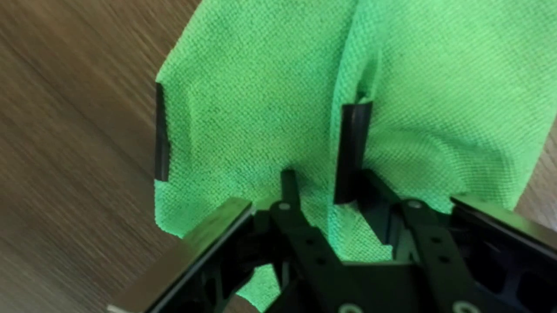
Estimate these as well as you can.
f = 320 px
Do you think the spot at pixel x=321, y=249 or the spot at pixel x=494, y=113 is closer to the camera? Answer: the spot at pixel x=321, y=249
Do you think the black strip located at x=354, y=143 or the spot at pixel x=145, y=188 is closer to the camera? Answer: the black strip located at x=354, y=143
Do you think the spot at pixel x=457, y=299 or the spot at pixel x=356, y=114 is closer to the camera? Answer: the spot at pixel x=457, y=299
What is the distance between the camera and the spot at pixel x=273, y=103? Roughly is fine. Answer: approximately 149 mm
